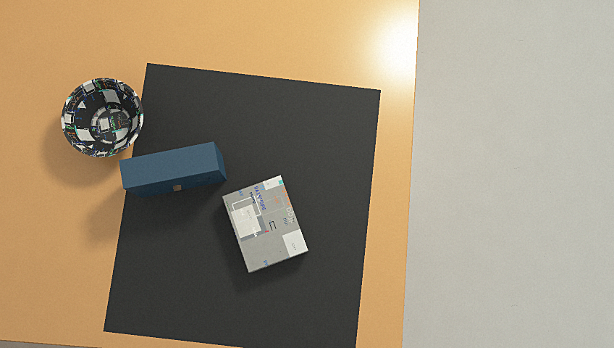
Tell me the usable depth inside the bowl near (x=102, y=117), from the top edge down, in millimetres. 53
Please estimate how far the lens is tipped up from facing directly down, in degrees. 9
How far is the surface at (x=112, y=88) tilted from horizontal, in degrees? 62
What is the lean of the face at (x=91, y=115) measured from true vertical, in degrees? 34
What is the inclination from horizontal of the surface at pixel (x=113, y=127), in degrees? 0
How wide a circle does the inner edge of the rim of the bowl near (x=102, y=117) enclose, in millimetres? 116
